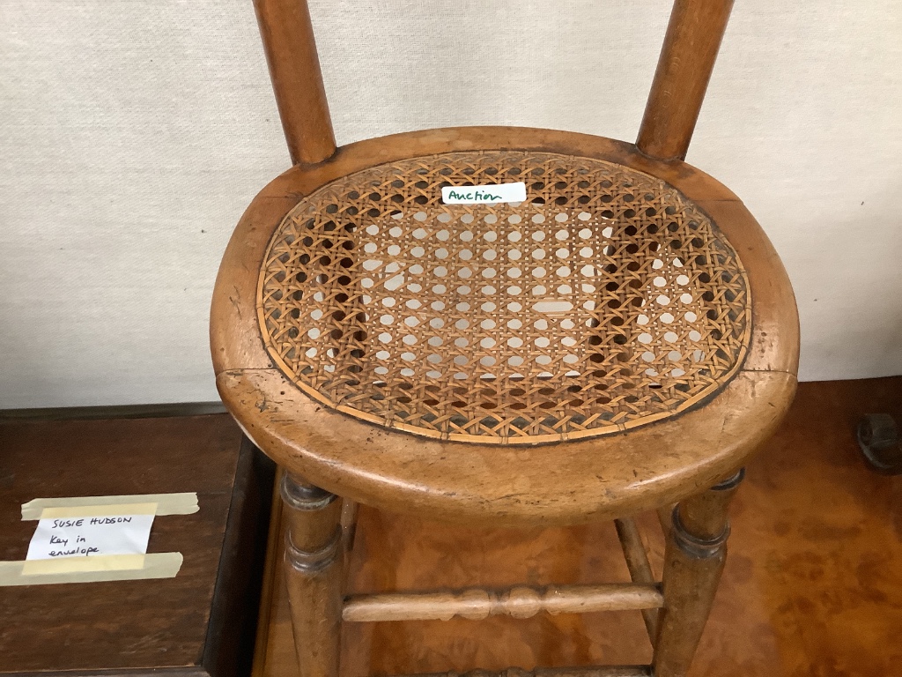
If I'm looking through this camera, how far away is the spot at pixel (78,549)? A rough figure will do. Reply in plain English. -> The z-distance from the camera to the spot at pixel (78,549) is 36 inches.
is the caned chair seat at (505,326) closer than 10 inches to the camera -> no
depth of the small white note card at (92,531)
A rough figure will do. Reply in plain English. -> In this image, the depth of the small white note card at (92,531) is roughly 37 inches.
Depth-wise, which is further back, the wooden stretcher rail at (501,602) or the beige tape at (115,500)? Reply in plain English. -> When the wooden stretcher rail at (501,602) and the beige tape at (115,500) are compared by camera distance, the farther is the beige tape.
